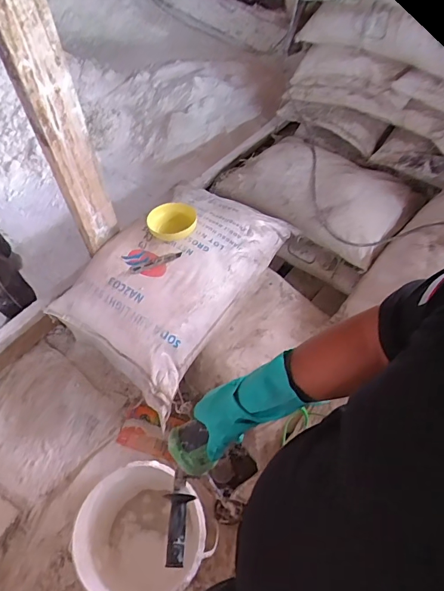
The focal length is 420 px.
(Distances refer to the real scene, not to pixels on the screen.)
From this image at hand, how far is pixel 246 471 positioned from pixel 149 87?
6.438 feet

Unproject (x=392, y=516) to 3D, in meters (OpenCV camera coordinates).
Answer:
(0.155, 0.201, 0.379)

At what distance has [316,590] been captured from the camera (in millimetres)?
368

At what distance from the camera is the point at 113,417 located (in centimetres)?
150.7

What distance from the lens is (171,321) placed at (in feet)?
3.77

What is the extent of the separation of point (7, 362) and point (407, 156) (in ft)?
5.54

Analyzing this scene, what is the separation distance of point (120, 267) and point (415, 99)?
1.25m

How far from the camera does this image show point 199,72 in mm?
2273

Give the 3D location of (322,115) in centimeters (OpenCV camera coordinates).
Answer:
(43.5, -78.2, 180.9)

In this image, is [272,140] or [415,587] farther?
[272,140]

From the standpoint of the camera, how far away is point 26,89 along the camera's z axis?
84.9cm

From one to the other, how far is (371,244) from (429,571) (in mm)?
1212

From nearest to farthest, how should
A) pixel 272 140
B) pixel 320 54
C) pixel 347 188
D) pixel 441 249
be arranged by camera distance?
1. pixel 441 249
2. pixel 347 188
3. pixel 320 54
4. pixel 272 140

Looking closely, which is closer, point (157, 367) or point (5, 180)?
point (157, 367)

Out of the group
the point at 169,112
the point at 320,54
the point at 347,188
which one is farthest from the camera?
the point at 169,112

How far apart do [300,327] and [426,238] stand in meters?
0.51

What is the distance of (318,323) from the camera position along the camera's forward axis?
4.483 feet

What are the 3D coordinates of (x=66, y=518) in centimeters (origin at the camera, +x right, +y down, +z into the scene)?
(-49.5, 71.1, 132.9)

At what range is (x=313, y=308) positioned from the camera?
141.8cm

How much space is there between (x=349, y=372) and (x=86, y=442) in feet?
3.88

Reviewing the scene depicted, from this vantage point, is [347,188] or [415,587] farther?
[347,188]

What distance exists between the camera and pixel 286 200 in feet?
5.14

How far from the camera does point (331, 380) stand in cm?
55.4
